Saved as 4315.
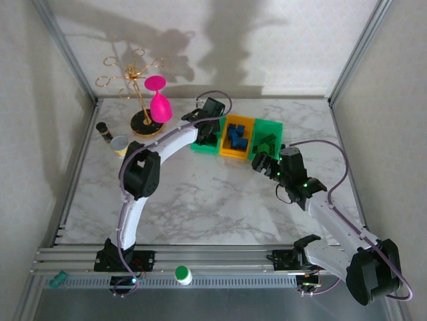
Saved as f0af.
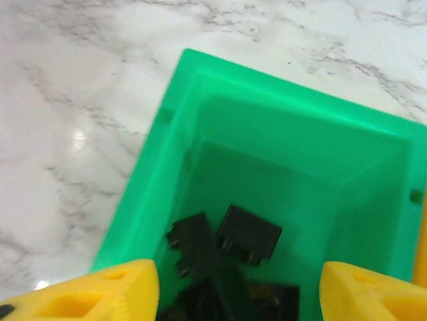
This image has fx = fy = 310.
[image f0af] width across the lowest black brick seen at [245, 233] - 3.1 cm.
